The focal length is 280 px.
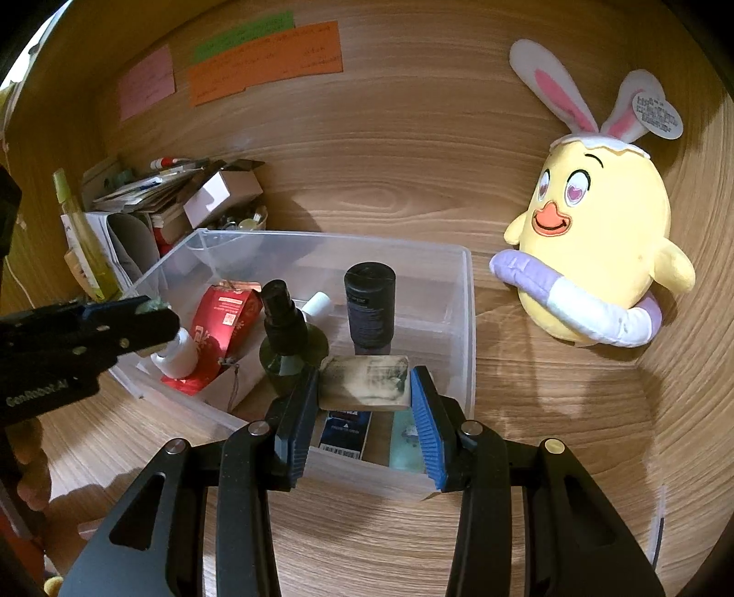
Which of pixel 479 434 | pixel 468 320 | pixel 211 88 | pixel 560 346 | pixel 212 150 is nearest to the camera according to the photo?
pixel 479 434

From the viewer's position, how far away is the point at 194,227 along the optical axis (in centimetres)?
28.6

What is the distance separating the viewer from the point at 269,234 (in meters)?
0.227

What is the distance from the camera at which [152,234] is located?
10.57 inches

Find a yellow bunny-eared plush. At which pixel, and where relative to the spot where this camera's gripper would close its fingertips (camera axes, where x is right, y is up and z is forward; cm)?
(596, 242), offset (15.4, 7.8, 0.7)

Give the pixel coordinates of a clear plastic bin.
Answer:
(465, 294)

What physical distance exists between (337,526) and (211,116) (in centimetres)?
43.3

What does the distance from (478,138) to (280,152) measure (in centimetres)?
22.3

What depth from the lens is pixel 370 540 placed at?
4.65 inches

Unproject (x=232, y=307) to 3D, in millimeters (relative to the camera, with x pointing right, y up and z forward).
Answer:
(-112, -2, 229)

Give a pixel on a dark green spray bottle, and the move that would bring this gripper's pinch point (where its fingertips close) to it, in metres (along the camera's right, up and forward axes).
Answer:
(287, 334), offset (-0.039, 0.021, 0.013)

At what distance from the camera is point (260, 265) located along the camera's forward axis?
253 millimetres

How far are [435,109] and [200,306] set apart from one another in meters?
0.299

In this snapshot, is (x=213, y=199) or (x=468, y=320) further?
(x=213, y=199)

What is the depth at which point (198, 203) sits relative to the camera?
0.271 meters

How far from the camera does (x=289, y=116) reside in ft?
0.855

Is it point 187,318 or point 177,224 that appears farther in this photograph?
point 177,224

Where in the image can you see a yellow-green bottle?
[86,242]

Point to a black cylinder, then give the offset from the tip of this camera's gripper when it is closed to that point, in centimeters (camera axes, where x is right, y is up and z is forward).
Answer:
(369, 303), offset (0.3, 3.7, 0.8)

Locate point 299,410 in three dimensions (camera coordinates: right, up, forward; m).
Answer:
(-0.020, -0.034, 0.086)

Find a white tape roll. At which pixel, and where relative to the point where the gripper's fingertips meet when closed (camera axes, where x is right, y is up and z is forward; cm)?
(176, 353), offset (-14.6, -0.1, 5.8)

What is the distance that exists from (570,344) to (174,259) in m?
0.376

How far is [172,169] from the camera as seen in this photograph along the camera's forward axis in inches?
10.78
